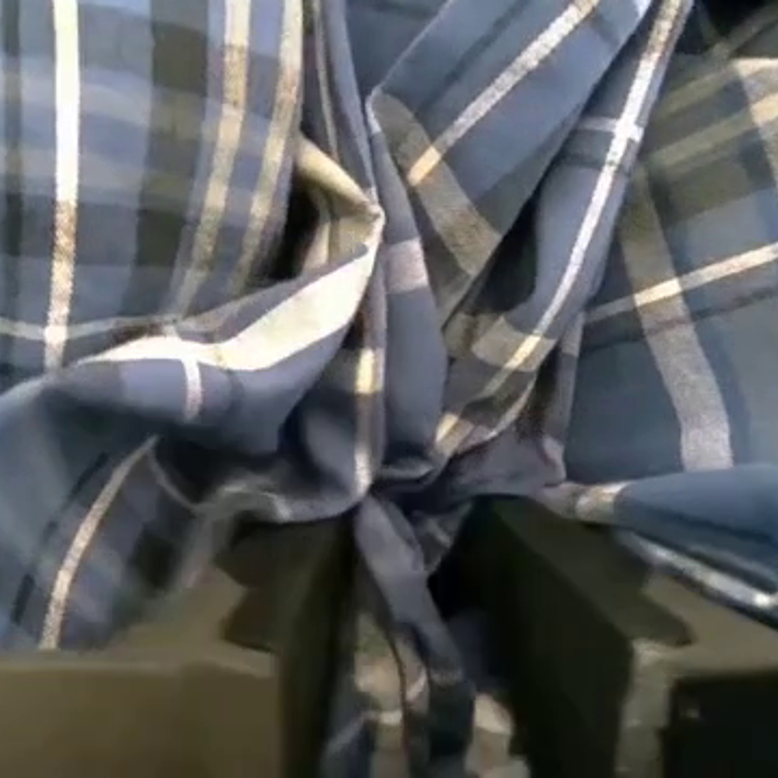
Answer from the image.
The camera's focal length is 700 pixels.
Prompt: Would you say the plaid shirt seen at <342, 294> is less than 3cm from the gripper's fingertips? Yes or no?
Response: No

